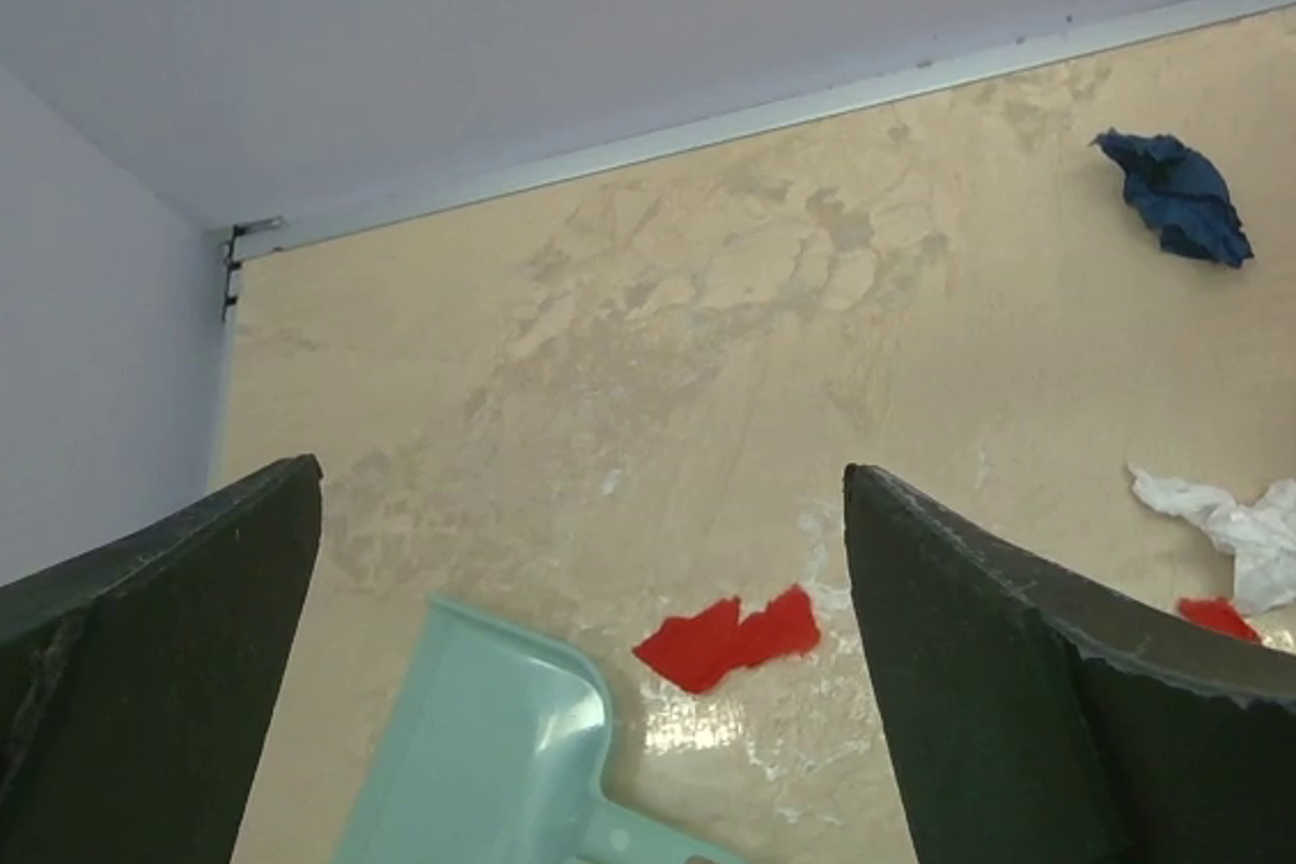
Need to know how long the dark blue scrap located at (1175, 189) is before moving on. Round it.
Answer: About 8cm
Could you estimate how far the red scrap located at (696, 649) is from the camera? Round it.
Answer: About 43cm
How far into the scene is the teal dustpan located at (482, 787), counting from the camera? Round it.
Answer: About 43cm
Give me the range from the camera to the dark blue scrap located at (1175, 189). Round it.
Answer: About 46cm
